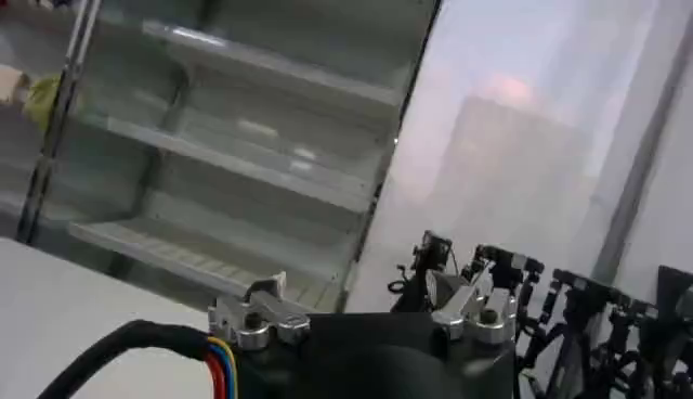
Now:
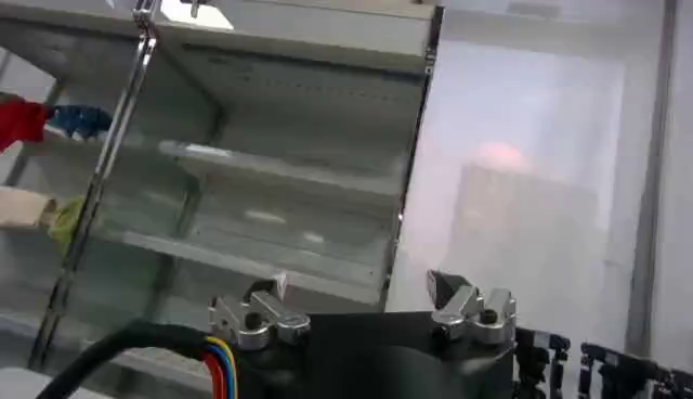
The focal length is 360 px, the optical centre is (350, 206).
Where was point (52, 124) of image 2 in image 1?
out of view
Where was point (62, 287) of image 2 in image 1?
[43, 169]
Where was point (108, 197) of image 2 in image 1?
[88, 78]
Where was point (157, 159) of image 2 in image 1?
[141, 41]
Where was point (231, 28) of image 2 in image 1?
out of view
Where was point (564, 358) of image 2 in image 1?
[536, 280]
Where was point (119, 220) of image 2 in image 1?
[101, 105]
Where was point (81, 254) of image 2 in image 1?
[61, 136]
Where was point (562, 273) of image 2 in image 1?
[548, 205]
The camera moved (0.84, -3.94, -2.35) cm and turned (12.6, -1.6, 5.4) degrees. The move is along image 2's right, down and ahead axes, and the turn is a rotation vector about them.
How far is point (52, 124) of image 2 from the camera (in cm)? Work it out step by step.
In image 1: out of view, so can't triangulate
Depth ~ 136.2 cm
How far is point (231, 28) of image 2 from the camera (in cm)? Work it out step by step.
In image 1: out of view, so can't triangulate
Depth ~ 114.3 cm
